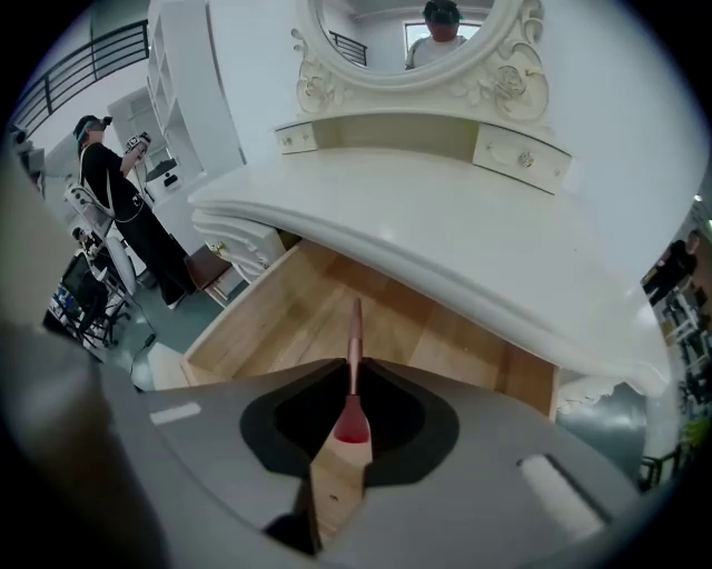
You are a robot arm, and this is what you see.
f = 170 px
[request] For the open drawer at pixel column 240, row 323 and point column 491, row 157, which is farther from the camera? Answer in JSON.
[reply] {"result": "point column 491, row 157"}
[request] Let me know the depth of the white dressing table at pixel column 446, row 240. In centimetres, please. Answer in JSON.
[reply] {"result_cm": 11.6}
